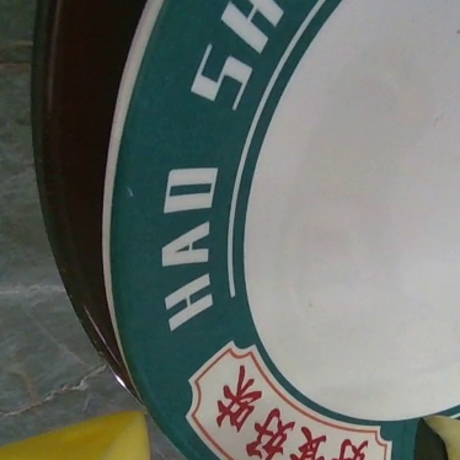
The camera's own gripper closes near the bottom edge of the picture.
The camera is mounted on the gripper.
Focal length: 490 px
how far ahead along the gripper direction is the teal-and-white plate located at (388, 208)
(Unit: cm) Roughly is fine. The teal-and-white plate located at (388, 208) is 4 centimeters ahead.
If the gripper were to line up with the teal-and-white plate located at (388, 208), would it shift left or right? Pretty sure it's right.
